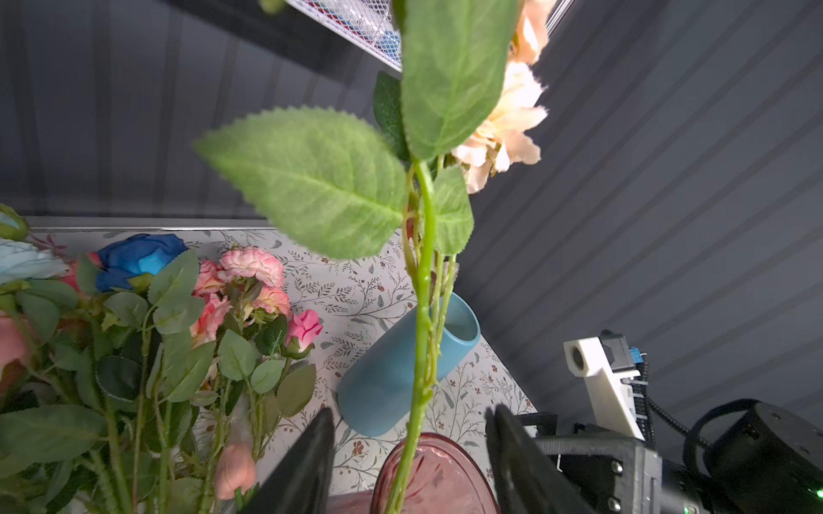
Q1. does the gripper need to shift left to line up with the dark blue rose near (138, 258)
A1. yes

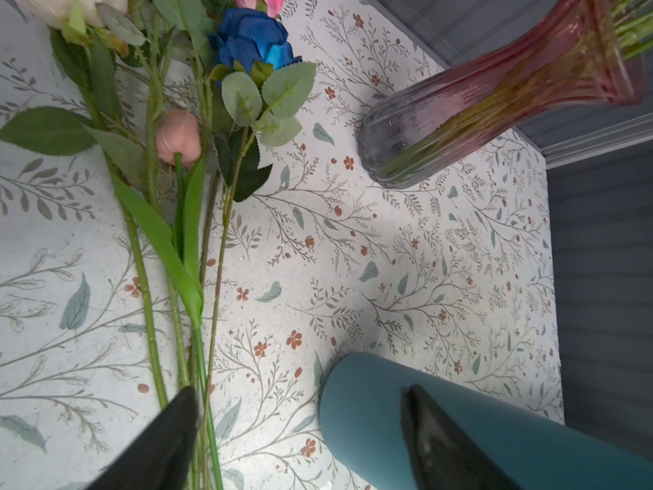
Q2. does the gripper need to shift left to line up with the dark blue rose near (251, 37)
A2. yes

